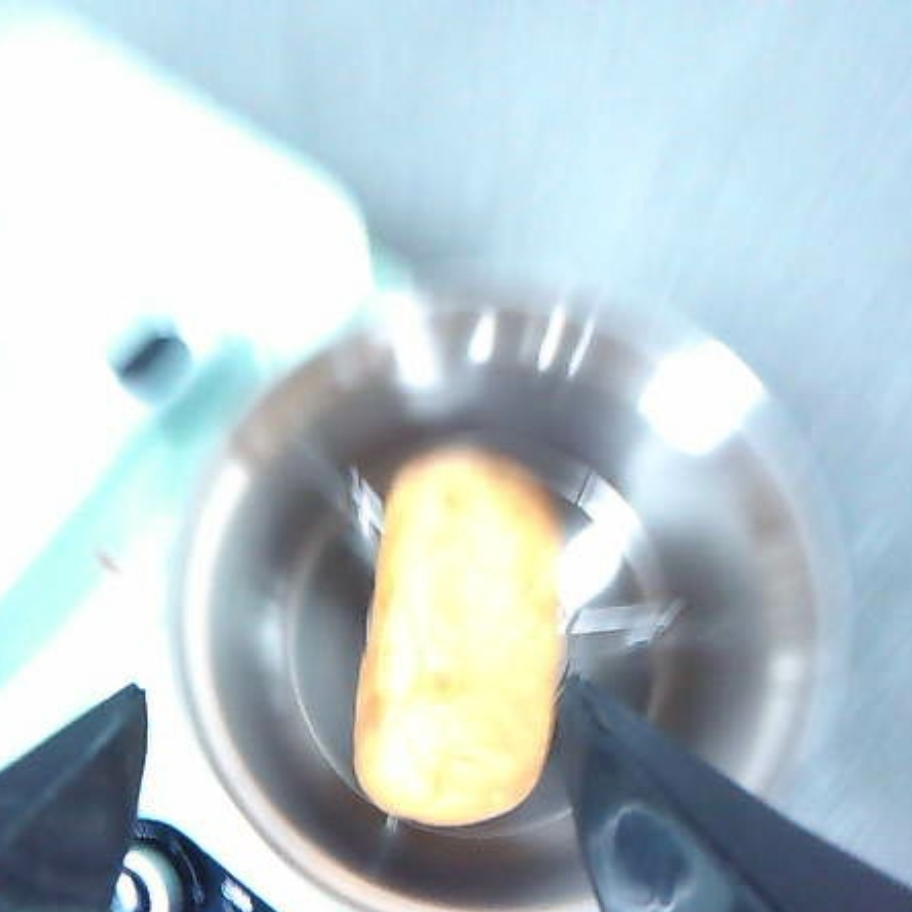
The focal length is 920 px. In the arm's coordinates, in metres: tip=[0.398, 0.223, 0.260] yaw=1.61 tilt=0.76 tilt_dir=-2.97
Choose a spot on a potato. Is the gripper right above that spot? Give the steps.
Potato: pixel (462, 667)
Going straight down, the gripper lands at: (401, 774)
Offset right in the picture ≈ 0.015 m
Offset up in the picture ≈ 0.023 m
Picture right, in the arm's axes = (cos(yaw), sin(yaw)) = (cos(1.61), sin(1.61)) = (-0.039, 0.999)
Picture up, in the arm's axes = (-sin(yaw), cos(yaw)) = (-0.999, -0.039)
Move = offset right * picture right + offset up * picture up = 0.015 * (-0.039, 0.999) + 0.023 * (-0.999, -0.039) = (-0.024, 0.014) m
Target = tip + move = (0.398, 0.223) + (-0.024, 0.014) = (0.374, 0.237) m
Length of the move = sqrt((-0.024)^2 + 0.014^2) = 0.028 m
Lined up (within 0.02 m)? 0.028 >= 0.02, so no
